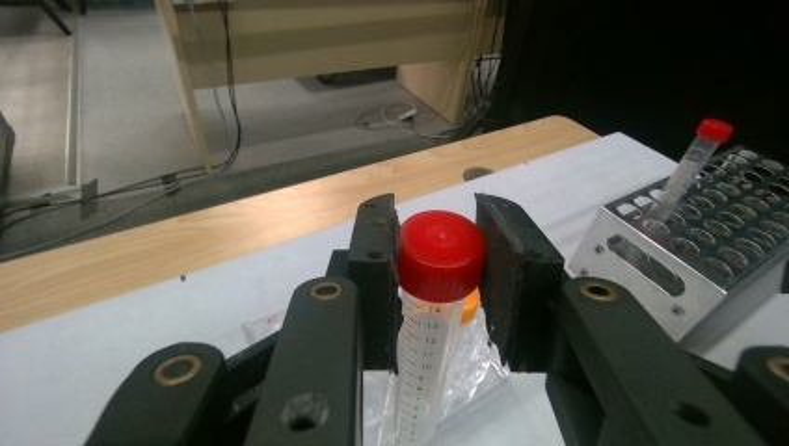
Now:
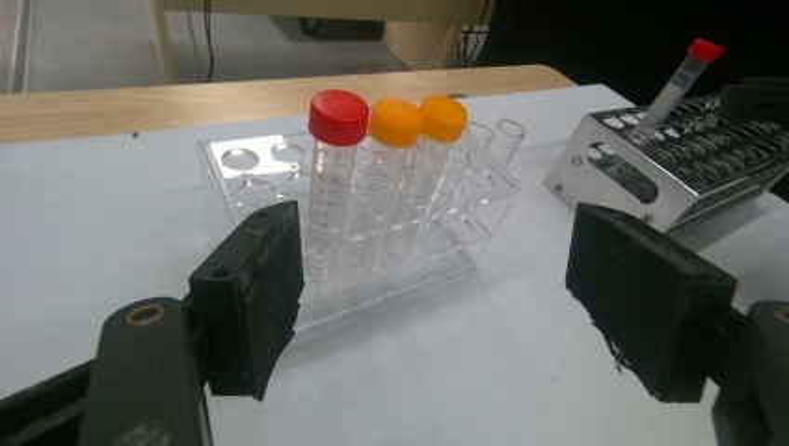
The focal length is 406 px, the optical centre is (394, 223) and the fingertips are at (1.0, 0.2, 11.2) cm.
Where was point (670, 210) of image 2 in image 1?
[699, 305]
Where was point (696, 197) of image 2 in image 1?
[724, 294]
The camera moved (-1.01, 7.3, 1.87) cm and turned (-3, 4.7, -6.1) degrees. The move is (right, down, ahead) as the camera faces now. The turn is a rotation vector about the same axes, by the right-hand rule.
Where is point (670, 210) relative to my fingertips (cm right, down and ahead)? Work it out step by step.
In image 1: (699, 305)
Lens distortion: small
With the camera's turn undone = (699, 305) rotated by (3, -4.7, 6.1) degrees = (639, 307)
Parallax in y = 307 - 210 = 97 px
Pixels from centre = 307 - 223 = 84 px
Depth = (focal length * move down - pixels from centre * move ahead) / parallax = (406 * 7.3 - 84 * 1.87) / 97 = (2963.8 - 157.08) / 97 = 2806.72 / 97 = 28.9 cm
Right of the camera: about 19.9 cm
Down from the camera: about -0.9 cm
From the fingertips = (right, down, depth) - fingertips = (19.9, -0.9, 28.9) - (1.0, 0.2, 11.2) = (18.9, -1.1, 17.7) cm
Is that point where the fingertips would close? no
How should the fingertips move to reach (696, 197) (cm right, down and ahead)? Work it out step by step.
In image 1: (724, 294)
Lens distortion: small
With the camera's turn undone = (724, 294) rotated by (3, -4.7, 6.1) degrees = (662, 299)
Parallax in y = 299 - 197 = 102 px
Pixels from centre = 299 - 223 = 76 px
Depth = (focal length * move down - pixels from centre * move ahead) / parallax = (406 * 7.3 - 76 * 1.87) / 102 = (2963.8 - 142.12) / 102 = 2821.68 / 102 = 27.7 cm
Right of the camera: about 21.0 cm
Down from the camera: about -1.7 cm
From the fingertips = (right, down, depth) - fingertips = (21.0, -1.7, 27.7) - (1.0, 0.2, 11.2) = (20.0, -1.9, 16.5) cm
Is that point where the fingertips would close? no
